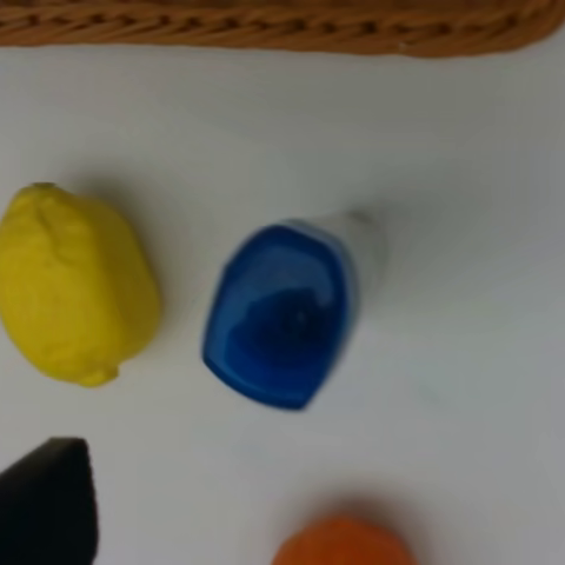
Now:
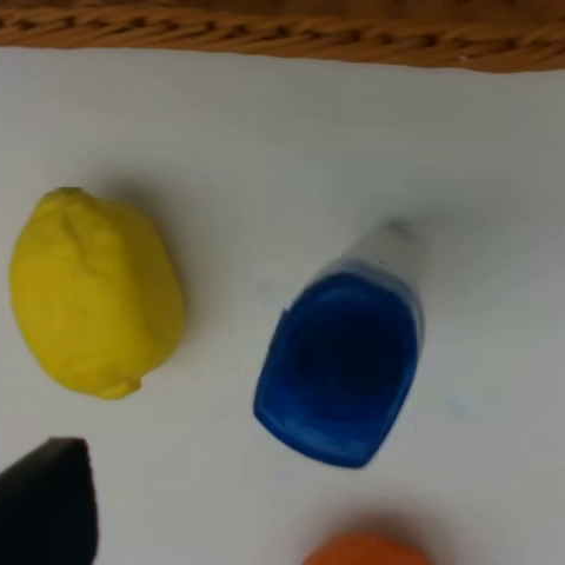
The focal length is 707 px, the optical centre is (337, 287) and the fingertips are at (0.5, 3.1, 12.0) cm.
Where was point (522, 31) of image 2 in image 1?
[454, 15]
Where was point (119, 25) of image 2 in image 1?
[79, 21]
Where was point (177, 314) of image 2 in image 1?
[151, 305]
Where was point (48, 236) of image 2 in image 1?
[23, 227]
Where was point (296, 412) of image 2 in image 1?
[241, 357]
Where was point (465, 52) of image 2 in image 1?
[403, 38]
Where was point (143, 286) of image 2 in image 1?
[115, 275]
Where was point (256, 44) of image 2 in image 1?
[208, 36]
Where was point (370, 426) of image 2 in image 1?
[308, 369]
